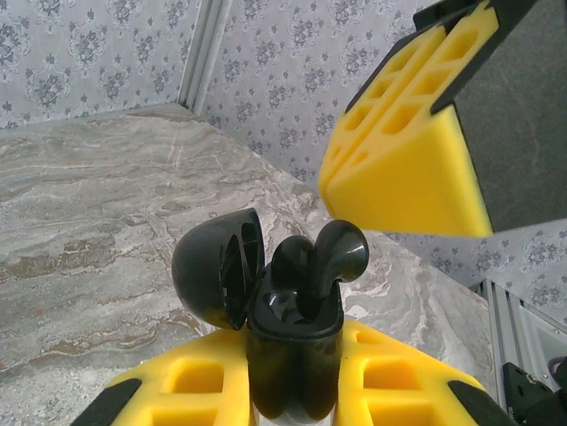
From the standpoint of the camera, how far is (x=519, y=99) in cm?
7.6

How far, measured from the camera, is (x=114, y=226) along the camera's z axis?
40.0cm

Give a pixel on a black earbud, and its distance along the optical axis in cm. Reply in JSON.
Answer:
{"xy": [330, 256], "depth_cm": 7.6}

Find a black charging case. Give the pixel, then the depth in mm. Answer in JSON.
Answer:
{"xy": [292, 342], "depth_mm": 64}

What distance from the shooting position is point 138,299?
340 millimetres

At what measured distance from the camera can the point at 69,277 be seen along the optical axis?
329 mm

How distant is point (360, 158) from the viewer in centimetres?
9.4

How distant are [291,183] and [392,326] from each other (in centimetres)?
31.3

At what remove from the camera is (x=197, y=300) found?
6.8 cm

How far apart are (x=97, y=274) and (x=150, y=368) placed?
323 mm

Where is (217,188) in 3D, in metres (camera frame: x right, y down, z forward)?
(-0.110, -0.039, 0.543)

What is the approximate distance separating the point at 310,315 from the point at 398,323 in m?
0.437

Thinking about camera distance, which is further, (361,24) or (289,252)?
(361,24)

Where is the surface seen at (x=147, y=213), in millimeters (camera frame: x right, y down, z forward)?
(-178, 0, 439)

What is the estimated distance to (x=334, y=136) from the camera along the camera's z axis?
0.119 metres

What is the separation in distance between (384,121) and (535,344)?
641 mm

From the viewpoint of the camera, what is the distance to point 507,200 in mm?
82

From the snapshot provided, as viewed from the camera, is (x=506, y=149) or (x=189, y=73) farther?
(x=189, y=73)

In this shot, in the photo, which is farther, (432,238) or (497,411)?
(432,238)
